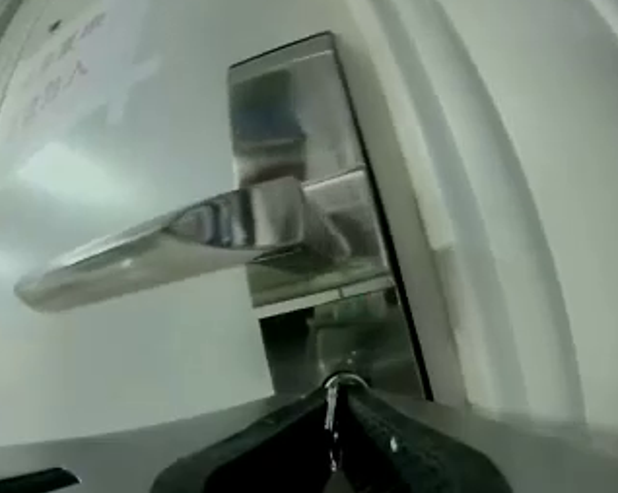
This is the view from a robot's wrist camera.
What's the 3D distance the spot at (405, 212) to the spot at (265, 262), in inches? About 2.7 in apart.
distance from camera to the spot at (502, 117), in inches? About 3.6 in from the camera.
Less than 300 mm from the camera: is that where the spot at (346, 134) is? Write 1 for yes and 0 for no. 1
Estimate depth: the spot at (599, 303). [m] Maybe 0.071 m.
